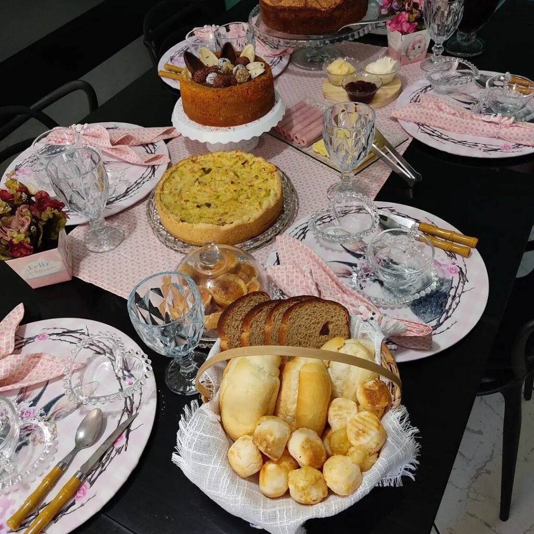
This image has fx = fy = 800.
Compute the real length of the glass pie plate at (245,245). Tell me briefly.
Maybe 0.25 metres.
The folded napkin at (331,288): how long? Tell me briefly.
close to 0.28 metres
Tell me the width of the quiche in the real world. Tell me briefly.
0.22 metres wide.
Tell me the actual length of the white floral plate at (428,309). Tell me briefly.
Estimated 0.32 metres.
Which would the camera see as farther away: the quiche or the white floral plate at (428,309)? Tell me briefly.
That's the quiche.
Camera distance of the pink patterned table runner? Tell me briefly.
The camera is 1.58 metres from the pink patterned table runner.
